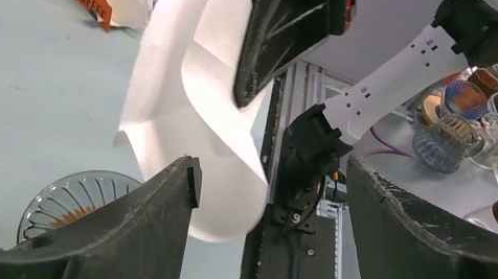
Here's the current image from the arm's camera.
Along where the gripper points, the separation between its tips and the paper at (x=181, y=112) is 20 mm.
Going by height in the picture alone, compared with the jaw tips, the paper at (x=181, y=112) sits higher.
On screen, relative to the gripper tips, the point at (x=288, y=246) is lower.
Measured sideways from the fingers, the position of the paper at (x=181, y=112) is 34 mm to the left.
